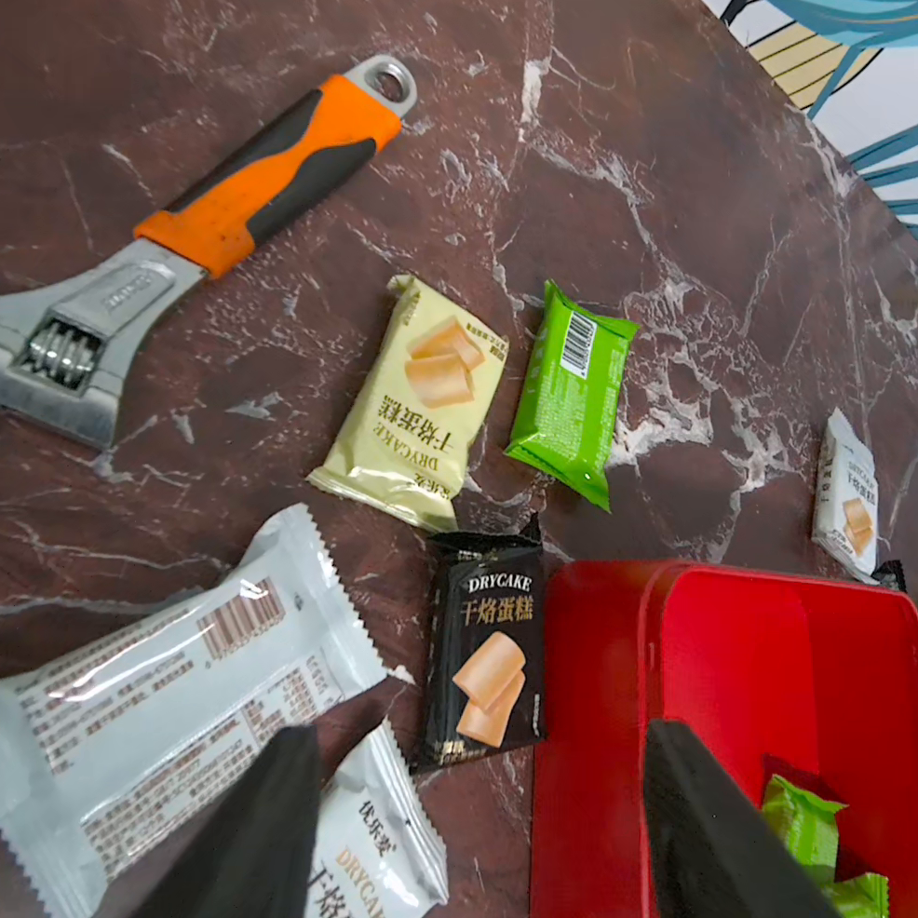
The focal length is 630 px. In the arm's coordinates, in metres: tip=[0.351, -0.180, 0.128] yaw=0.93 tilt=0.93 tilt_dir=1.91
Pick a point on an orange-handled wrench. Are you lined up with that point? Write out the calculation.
Orange-handled wrench: pixel (73, 321)
Going straight down, the gripper lands at: (266, 672)
Error right in the picture ≈ -0.055 m
Error up in the picture ≈ 0.085 m
Picture right, in the arm's axes = (cos(yaw), sin(yaw)) = (cos(0.93), sin(0.93)) = (0.598, 0.802)
Picture up, in the arm's axes = (-sin(yaw), cos(yaw)) = (-0.802, 0.598)
Move = error right × picture right + error up × picture up = -0.055 × (0.598, 0.802) + 0.085 × (-0.802, 0.598) = (-0.101, 0.007) m
New position = tip + move = (0.351, -0.180) + (-0.101, 0.007) = (0.250, -0.173) m
Length of the move = √((-0.101)² + 0.007²) = 0.101 m
Lined up (within 0.02 m)? 0.101 ≥ 0.02, so no
